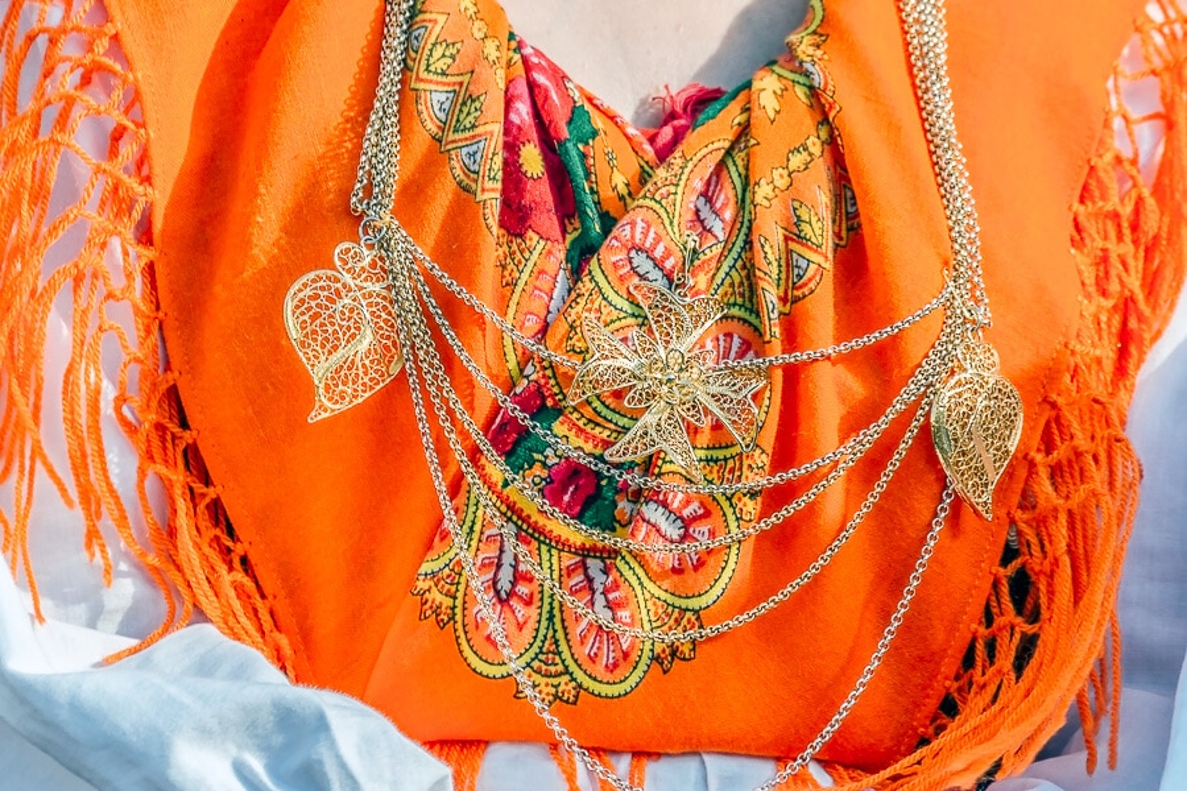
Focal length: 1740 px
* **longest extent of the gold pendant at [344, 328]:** 0.06 meters
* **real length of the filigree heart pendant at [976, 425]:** 0.06 meters
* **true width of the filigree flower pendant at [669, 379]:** 0.06 meters
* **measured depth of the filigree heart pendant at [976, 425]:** 0.57 meters
